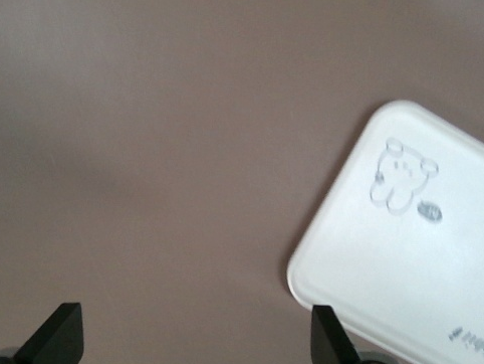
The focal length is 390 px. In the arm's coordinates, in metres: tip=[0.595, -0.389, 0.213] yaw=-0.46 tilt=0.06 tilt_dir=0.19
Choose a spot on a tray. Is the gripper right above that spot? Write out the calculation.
Tray: pixel (429, 257)
Going straight down, the gripper lands at: (200, 234)
Gap right in the picture ≈ 0.221 m
Gap up in the picture ≈ -0.027 m
Picture right, in the arm's axes = (cos(yaw), sin(yaw)) = (cos(-0.46), sin(-0.46)) = (0.896, -0.444)
Picture up, in the arm's axes = (-sin(yaw), cos(yaw)) = (0.444, 0.896)
Move = gap right × picture right + gap up × picture up = 0.221 × (0.896, -0.444) + (-0.027) × (0.444, 0.896) = (0.186, -0.122) m
Goal = tip + move = (0.595, -0.389) + (0.186, -0.122) = (0.781, -0.511) m
Distance to move = √(0.186² + (-0.122)²) = 0.222 m
Lined up (within 0.02 m)? 0.222 ≥ 0.02, so no
